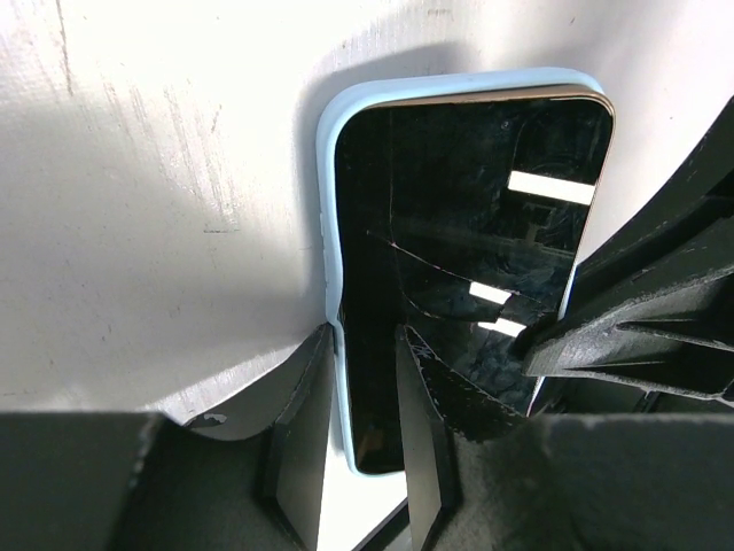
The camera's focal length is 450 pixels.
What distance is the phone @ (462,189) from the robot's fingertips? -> 5.6 centimeters
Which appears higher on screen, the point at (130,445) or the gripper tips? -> the gripper tips
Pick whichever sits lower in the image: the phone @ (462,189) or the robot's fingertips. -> the robot's fingertips
